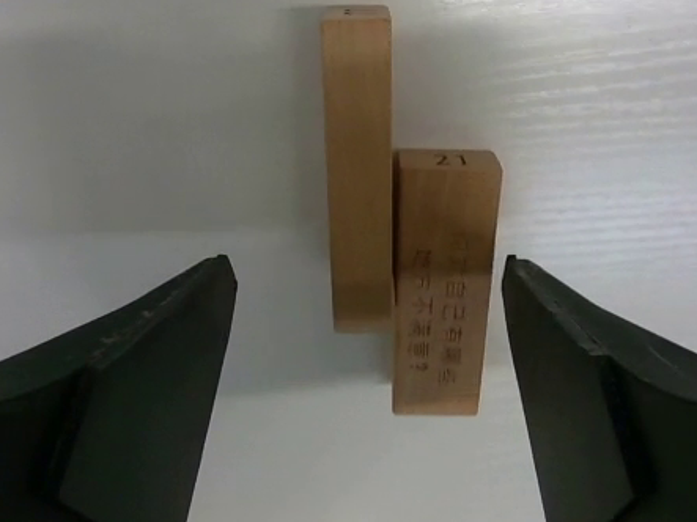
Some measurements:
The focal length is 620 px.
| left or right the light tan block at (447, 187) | right |
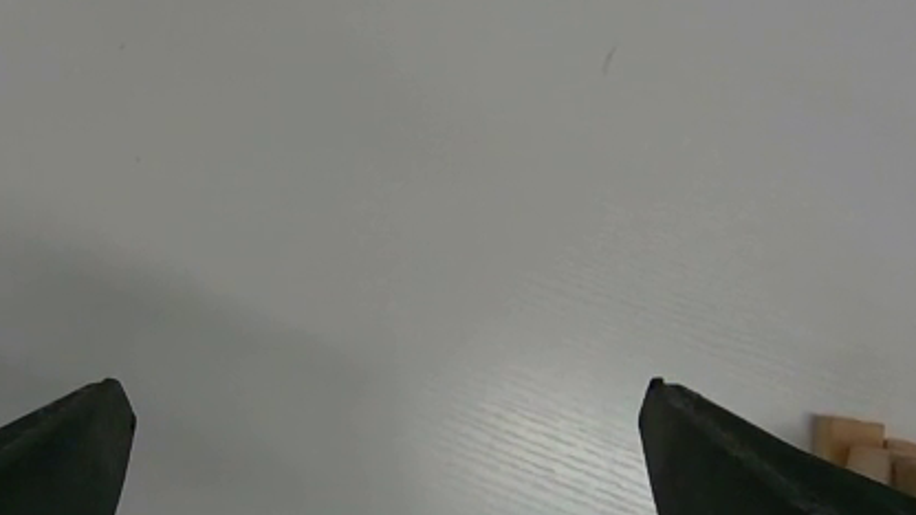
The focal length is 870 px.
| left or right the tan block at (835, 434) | right |
